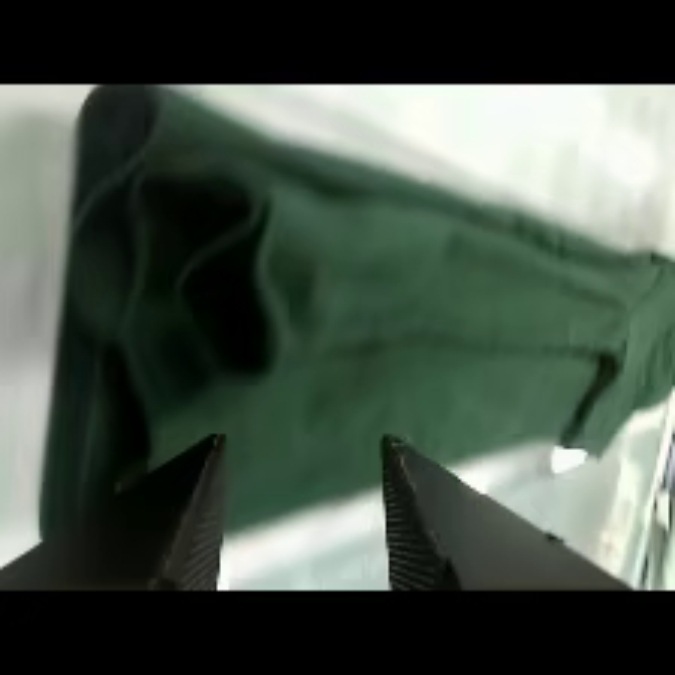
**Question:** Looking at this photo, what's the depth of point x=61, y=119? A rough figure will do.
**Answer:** Estimated at 18 cm.

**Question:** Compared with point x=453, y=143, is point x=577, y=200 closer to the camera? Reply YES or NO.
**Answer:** NO.

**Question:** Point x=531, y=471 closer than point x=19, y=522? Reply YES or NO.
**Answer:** NO.

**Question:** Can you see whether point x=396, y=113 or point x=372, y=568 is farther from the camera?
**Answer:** I think point x=372, y=568.

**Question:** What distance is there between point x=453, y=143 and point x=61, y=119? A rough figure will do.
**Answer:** It's about 20 cm.

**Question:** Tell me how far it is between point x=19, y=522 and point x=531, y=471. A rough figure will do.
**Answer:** I get 38 cm.

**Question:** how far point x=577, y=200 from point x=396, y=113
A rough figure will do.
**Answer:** Around 23 cm.

